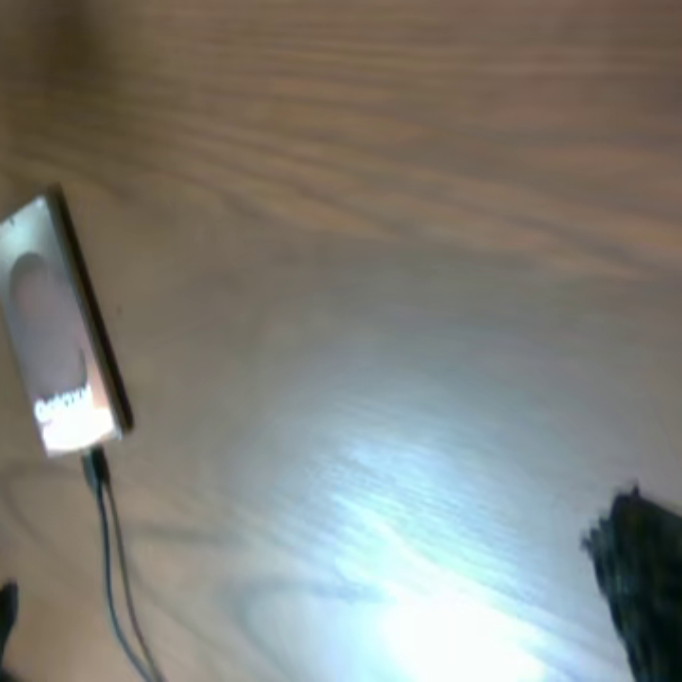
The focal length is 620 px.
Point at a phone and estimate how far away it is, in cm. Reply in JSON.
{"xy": [33, 252], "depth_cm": 40.4}
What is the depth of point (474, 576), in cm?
29.8
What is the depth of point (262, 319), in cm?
33.8
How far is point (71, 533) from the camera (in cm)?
42.8
